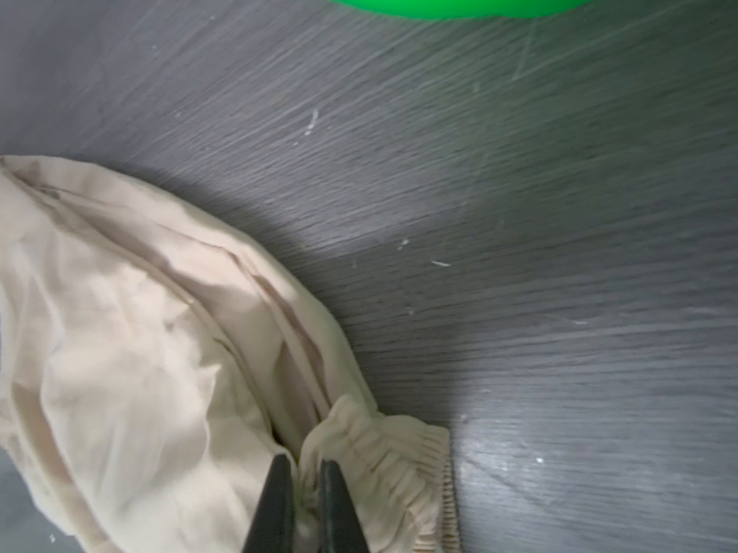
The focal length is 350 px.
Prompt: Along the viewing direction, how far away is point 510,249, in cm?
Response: 14.3 cm.

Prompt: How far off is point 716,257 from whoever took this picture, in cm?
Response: 12.2 cm.

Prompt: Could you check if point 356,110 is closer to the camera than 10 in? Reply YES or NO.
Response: YES.

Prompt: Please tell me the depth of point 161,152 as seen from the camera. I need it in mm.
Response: 216 mm.

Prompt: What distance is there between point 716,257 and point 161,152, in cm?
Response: 26.7 cm.

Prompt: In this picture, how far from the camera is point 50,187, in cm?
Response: 26.0 cm.

